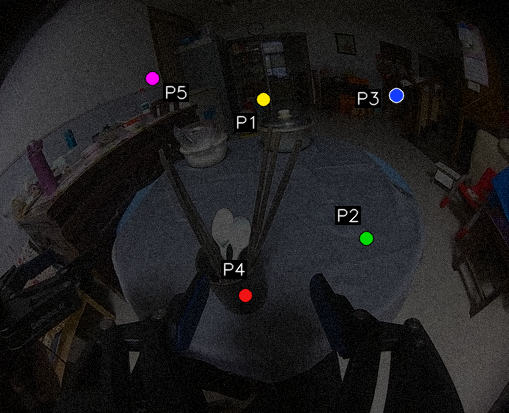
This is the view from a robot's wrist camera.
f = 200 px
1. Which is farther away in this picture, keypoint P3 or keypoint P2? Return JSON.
{"result": "keypoint P3"}
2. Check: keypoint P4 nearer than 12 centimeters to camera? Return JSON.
{"result": false}
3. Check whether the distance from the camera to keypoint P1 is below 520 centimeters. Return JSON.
{"result": true}
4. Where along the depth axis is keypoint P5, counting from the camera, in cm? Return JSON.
{"result_cm": 167}
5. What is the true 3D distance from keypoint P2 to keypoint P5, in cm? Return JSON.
{"result_cm": 276}
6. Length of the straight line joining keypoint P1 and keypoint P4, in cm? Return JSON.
{"result_cm": 479}
